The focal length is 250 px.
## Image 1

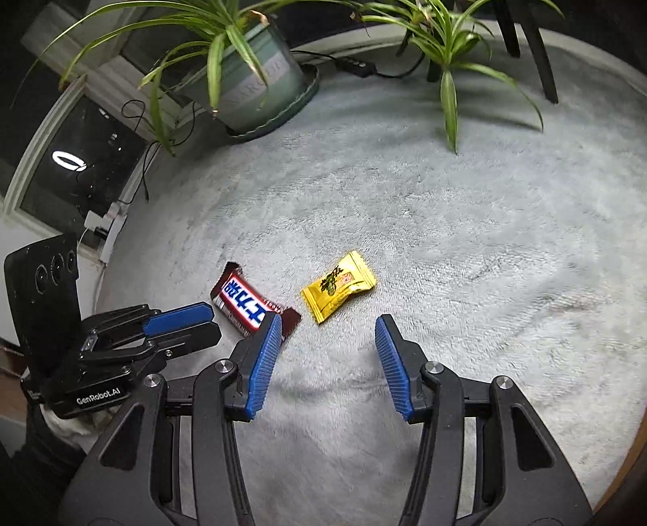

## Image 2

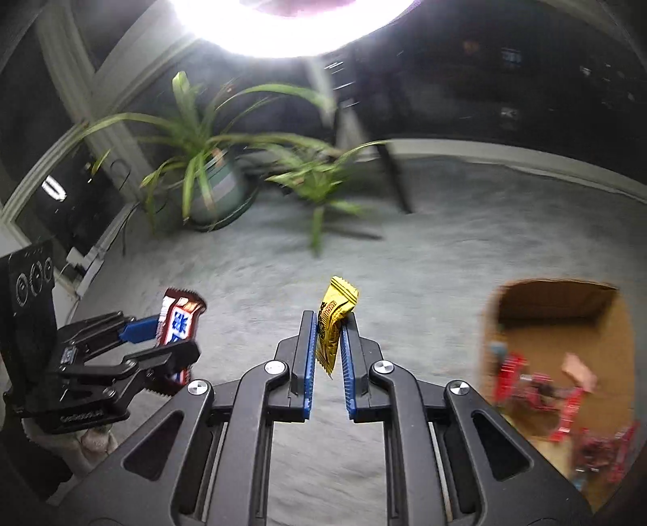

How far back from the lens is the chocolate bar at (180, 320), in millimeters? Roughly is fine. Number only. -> 158
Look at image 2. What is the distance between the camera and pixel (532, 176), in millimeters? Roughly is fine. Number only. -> 295
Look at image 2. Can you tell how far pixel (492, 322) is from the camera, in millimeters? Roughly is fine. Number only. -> 149
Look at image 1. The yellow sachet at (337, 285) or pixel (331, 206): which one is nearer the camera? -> yellow sachet at (337, 285)
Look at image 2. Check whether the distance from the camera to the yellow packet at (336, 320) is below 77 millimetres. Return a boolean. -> False
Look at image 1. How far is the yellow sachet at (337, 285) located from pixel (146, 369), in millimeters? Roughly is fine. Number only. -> 129
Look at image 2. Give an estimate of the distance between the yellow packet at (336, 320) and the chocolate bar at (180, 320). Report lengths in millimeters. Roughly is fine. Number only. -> 123
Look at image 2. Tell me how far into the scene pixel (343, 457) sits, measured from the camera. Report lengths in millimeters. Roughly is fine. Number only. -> 165
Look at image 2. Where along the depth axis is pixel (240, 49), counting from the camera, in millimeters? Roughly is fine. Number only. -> 186
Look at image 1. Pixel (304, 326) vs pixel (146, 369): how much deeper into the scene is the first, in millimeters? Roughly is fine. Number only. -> 53
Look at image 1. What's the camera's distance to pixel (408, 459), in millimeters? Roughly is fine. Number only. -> 98
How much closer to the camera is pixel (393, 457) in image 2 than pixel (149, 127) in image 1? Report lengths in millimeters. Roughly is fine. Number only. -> 461
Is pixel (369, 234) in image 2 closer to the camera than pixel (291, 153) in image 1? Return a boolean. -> False
